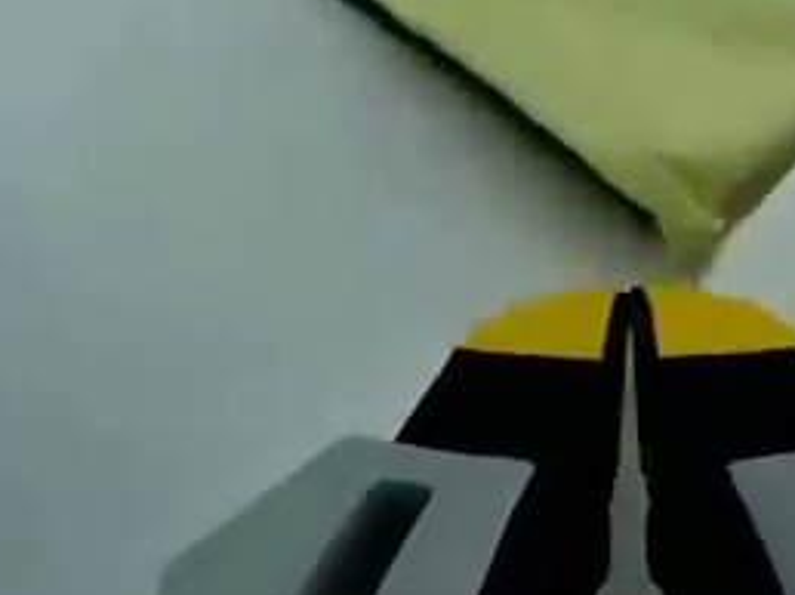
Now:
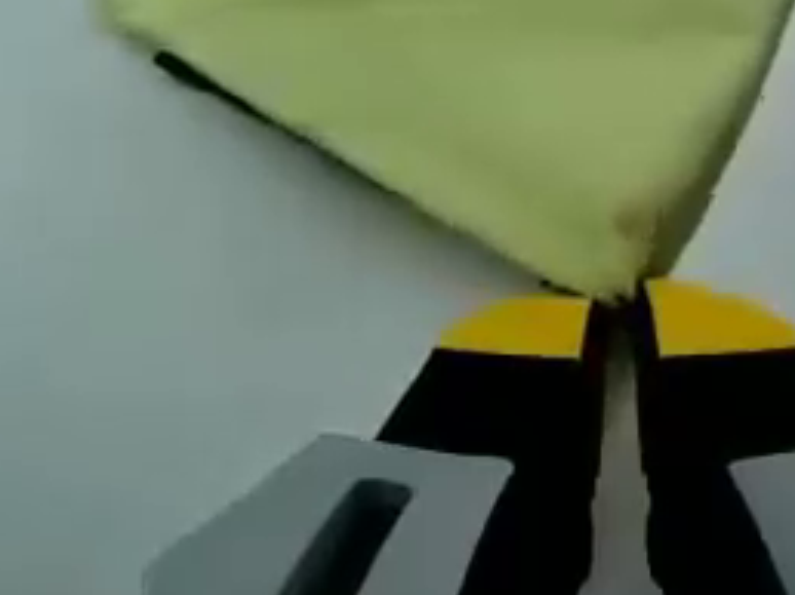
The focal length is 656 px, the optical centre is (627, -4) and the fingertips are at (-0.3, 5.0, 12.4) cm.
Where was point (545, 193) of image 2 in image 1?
[641, 147]
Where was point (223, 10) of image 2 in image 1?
out of view
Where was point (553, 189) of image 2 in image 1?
[648, 146]
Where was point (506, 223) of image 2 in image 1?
[607, 163]
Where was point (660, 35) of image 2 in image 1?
[758, 44]
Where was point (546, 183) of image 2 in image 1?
[643, 140]
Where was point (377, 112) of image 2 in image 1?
[499, 43]
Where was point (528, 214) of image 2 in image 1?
[625, 160]
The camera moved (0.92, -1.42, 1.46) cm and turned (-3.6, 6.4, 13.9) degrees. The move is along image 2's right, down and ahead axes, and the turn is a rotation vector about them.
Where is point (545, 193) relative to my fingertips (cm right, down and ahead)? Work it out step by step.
In image 1: (641, 147)
Lens distortion: small
With the camera's turn undone = (641, 147) rotated by (3.6, -6.4, -13.9) degrees = (599, 106)
Disparity in y = 106 − 193 = -87 px
Pixels from centre = 106 − (-4) = 110 px
Depth = (focal length × move down − pixels from centre × move ahead) ÷ disparity = (656 × (-1.42) − 110 × 1.46) ÷ (-87) = (-931.52 − 160.6) ÷ (-87) = -1092.12 ÷ (-87) = 12.6 cm
Right of the camera ≈ -1.6 cm
Down from the camera ≈ 3.9 cm
From the fingertips = (right, down, depth) − fingertips = (-1.6, 3.9, 12.6) − (-0.3, 5.0, 12.4) = (-1.3, -1.1, 0.2) cm
Is that point where the fingertips would close? maybe
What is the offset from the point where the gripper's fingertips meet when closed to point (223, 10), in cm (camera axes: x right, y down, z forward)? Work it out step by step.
In image 1: out of view, so can't triangulate
Estimated depth ≈ 17.7 cm
Right of the camera ≈ -12.6 cm
Down from the camera ≈ 0.5 cm
From the fingertips = (right, down, depth) − fingertips = (-12.6, 0.5, 17.7) − (-0.3, 5.0, 12.4) = (-12.3, -4.5, 5.3) cm
Is that point where the fingertips would close? no
